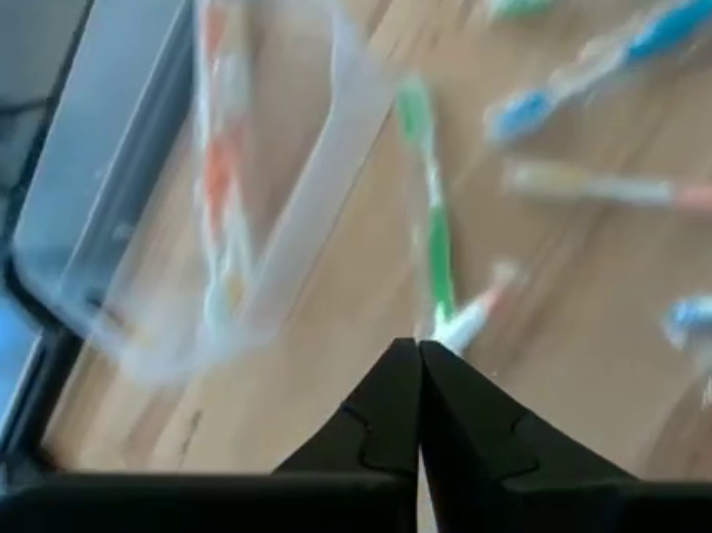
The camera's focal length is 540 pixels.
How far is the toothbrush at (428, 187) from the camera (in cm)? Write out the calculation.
True size ≈ 12.6 cm
Edges: (409, 79), (451, 315)
Size in the image = √((451 - 409)² + (315 - 79)²) = 240 px
Distance = focal length × true size / size in the image = 540 × 12.6 / 240 = 28.4 cm
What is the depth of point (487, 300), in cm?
26.7
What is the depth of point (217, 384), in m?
0.34
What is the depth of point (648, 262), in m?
0.24
